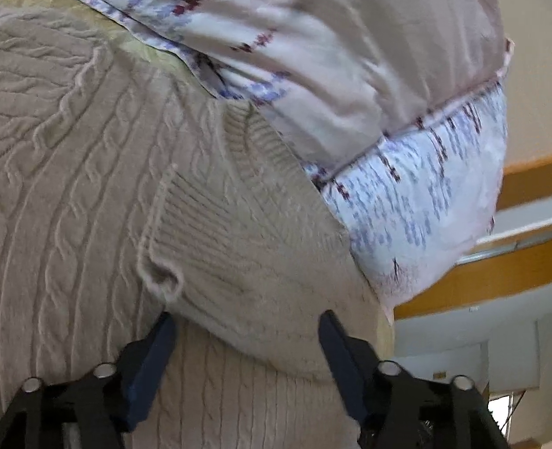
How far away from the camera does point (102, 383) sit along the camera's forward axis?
2.31 inches

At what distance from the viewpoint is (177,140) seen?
0.484ft

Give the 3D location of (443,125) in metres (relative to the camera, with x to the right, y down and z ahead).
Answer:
(0.219, -0.132, 0.286)

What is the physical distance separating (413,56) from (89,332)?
297 millimetres

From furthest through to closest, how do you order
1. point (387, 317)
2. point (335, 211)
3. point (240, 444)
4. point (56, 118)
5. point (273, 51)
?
1. point (387, 317)
2. point (335, 211)
3. point (273, 51)
4. point (240, 444)
5. point (56, 118)

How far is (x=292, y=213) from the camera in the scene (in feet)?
0.836

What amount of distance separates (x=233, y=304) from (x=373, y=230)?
0.744 ft

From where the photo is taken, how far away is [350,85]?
20.3 centimetres

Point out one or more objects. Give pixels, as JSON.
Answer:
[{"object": "beige cable-knit sweater", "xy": [30, 209]}]

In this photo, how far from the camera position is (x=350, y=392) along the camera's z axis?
3.10 inches

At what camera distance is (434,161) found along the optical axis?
302 millimetres

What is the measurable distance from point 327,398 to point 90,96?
1.016ft

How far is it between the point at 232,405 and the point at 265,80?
0.218m

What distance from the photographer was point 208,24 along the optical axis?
13.9 centimetres

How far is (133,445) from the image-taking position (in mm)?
73

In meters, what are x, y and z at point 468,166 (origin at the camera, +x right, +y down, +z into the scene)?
(0.290, -0.092, 0.323)

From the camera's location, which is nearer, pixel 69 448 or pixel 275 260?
pixel 69 448

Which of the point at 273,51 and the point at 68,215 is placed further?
the point at 273,51
